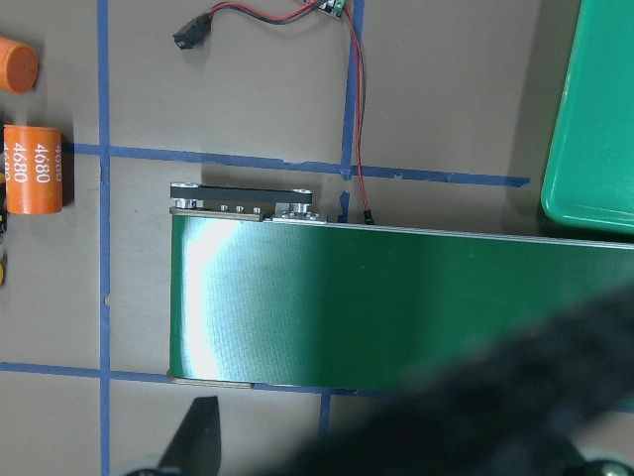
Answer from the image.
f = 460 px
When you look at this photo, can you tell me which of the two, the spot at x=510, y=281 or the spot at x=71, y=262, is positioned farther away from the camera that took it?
The spot at x=71, y=262.

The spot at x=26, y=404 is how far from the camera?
502 mm.

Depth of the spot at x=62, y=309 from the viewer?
483 mm.

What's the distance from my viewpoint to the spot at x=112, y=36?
434 mm.

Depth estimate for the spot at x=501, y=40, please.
435 mm.

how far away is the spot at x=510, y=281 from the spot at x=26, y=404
520 mm.

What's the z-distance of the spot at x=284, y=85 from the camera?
442 mm.

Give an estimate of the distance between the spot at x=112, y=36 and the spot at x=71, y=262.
227 mm.

